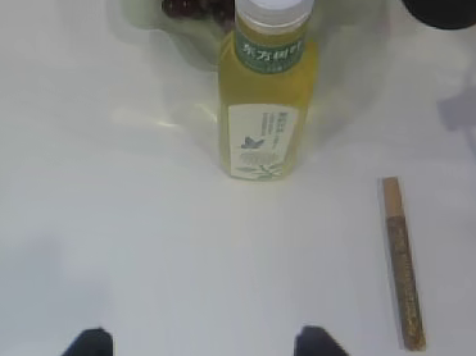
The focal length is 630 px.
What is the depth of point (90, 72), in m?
0.54
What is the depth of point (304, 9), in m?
0.32
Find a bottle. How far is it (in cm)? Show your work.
Position in the image: (268, 65)
Opposite edges: (219, 58), (316, 70)
Span in pixels = sqrt((316 - 219)^2 + (70 - 58)^2) = 98 px
Real span ≈ 5.8 cm
Depth = focal length * real span / span in pixels = 630 * 5.8 / 98 = 37.3 cm
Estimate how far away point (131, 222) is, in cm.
49.1
